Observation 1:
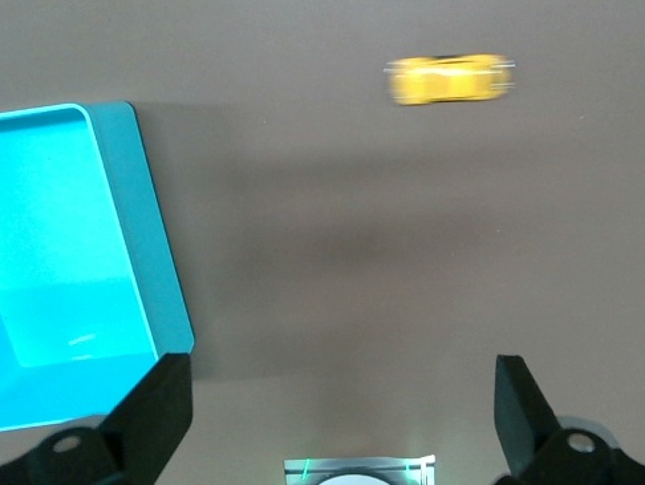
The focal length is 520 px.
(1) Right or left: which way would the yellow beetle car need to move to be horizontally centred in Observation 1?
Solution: left
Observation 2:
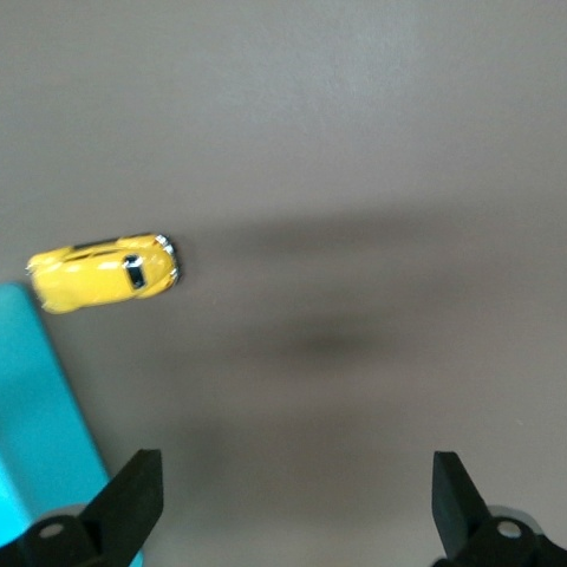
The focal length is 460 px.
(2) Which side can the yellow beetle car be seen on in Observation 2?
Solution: left
